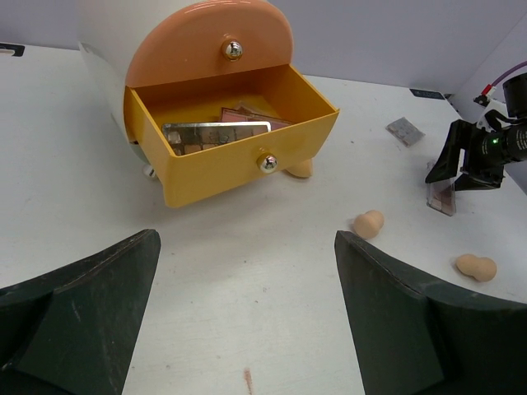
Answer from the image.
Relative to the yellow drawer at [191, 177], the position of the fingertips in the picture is lower.
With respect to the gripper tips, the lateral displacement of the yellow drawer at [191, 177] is 0.060 m to the left.
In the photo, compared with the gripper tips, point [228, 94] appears higher.
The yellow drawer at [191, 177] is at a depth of 0.318 m.
